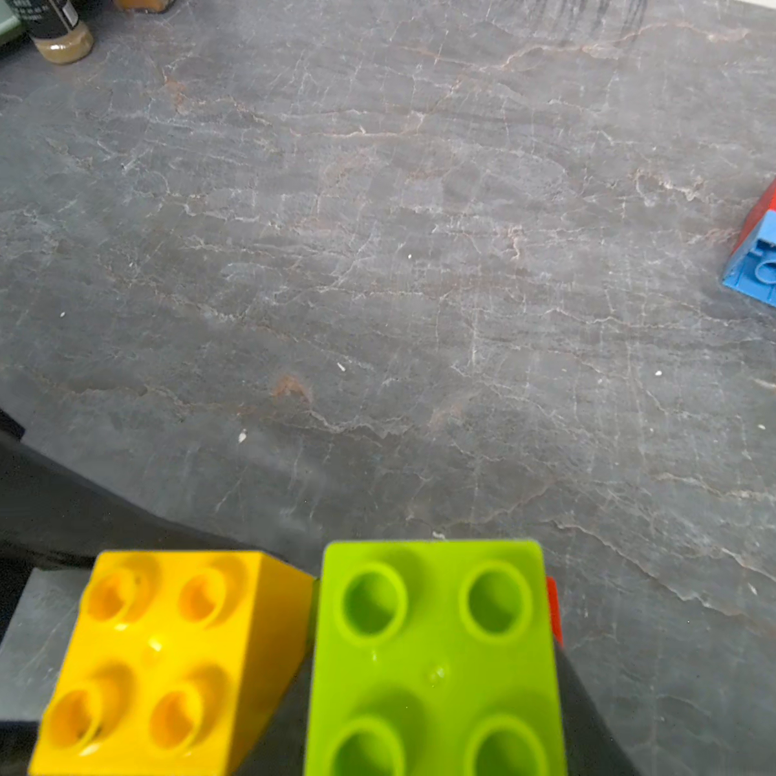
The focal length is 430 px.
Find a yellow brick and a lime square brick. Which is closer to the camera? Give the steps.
Yellow brick: pixel (187, 645), depth ≈ 7.4 cm
Lime square brick: pixel (433, 690), depth ≈ 5.4 cm
Compare the depths: 5.4 < 7.4
Answer: lime square brick
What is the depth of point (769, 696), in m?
0.150
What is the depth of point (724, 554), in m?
0.170
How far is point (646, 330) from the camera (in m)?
0.215
